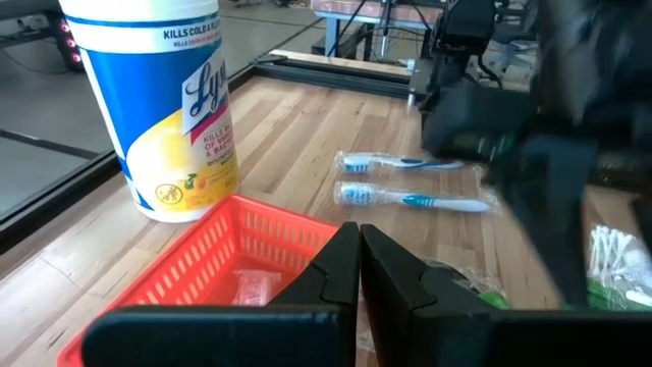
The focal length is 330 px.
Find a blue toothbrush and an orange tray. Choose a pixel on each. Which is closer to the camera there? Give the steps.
Blue toothbrush: at (354, 193), depth: about 35.7 cm
Orange tray: at (248, 236), depth: about 28.1 cm
Compare the depths: 28.1 < 35.7
Answer: orange tray
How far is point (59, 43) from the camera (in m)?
3.029
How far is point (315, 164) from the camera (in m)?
0.416
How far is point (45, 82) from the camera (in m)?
2.821
